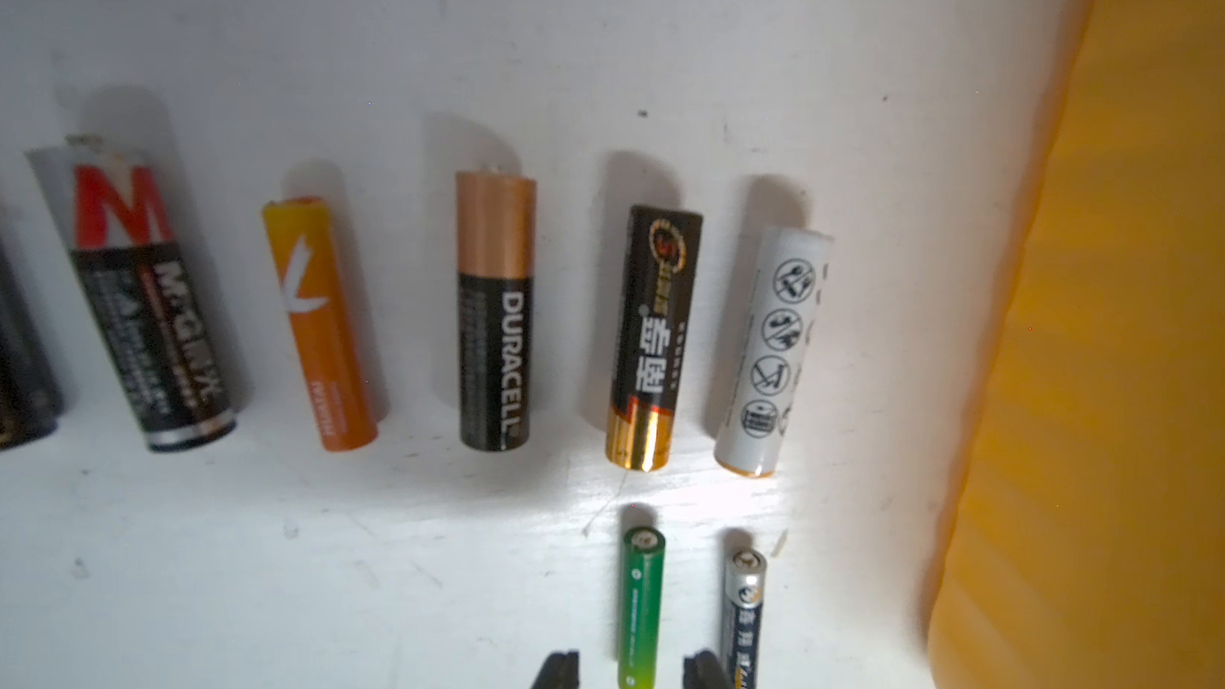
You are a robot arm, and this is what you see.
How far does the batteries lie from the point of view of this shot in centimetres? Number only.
8.9
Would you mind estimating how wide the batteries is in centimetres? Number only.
1.3
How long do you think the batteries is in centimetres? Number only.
4.7
